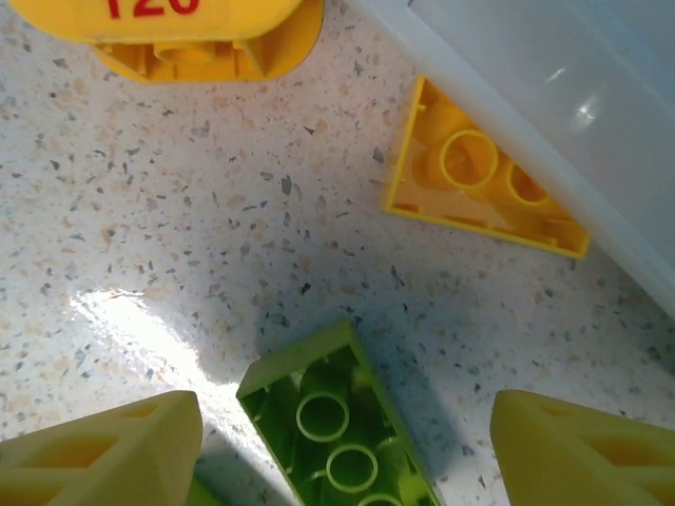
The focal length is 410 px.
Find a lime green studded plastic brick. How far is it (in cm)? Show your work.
Pixel: (317, 405)
Opposite edges: (281, 468), (394, 408)
Size in the image = sqrt((394 - 281)**2 + (468 - 408)**2) = 128 px
True size ~ 3.1 cm
Distance = focal length * true size / size in the image = 410 * 3.1 / 128 = 9.9 cm
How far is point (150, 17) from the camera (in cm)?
7.8
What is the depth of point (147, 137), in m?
0.111
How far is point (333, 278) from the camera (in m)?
0.118
